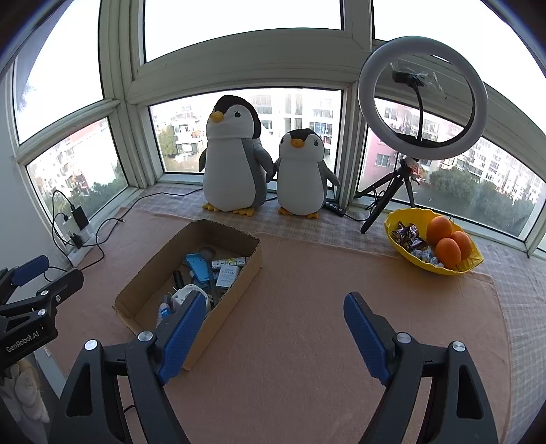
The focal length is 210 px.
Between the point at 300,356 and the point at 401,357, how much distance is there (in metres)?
0.258

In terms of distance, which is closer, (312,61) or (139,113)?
(312,61)

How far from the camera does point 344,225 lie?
504 millimetres

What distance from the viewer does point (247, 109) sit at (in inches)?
16.69

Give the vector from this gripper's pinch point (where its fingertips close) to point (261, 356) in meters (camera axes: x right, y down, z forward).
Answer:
(-0.020, 0.144, 0.154)

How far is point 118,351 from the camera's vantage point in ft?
0.198

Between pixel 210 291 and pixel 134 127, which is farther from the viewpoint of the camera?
pixel 134 127

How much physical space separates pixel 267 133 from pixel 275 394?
0.579m

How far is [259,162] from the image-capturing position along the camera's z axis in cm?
48.8

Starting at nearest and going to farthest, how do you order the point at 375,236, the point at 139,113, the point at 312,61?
the point at 312,61
the point at 375,236
the point at 139,113

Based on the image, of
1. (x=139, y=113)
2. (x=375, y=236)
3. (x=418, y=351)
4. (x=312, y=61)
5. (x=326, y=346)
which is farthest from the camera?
(x=139, y=113)

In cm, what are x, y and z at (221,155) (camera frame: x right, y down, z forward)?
(-12.6, -19.5, 46.5)

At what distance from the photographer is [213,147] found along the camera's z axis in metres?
0.463

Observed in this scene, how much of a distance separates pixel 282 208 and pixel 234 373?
0.403 meters

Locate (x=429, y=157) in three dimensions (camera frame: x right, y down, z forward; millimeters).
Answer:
(311, -158, 314)

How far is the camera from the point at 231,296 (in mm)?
320

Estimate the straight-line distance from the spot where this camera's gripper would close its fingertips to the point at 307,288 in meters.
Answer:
0.259

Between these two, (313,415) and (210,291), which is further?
(210,291)

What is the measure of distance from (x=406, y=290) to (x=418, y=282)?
0.140 feet

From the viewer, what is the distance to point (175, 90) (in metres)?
0.442

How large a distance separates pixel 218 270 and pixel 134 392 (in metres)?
0.361

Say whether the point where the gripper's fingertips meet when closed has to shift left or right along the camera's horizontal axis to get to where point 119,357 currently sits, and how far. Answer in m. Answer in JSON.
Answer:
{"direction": "left", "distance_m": 0.063}

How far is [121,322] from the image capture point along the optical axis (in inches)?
12.18

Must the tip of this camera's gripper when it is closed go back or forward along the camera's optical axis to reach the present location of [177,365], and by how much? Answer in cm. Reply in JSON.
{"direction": "back", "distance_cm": 5.8}

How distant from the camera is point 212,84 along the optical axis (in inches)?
16.80

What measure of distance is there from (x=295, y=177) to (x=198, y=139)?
0.376 metres

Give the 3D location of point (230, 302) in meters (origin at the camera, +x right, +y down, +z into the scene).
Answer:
(-0.070, 0.104, 0.324)
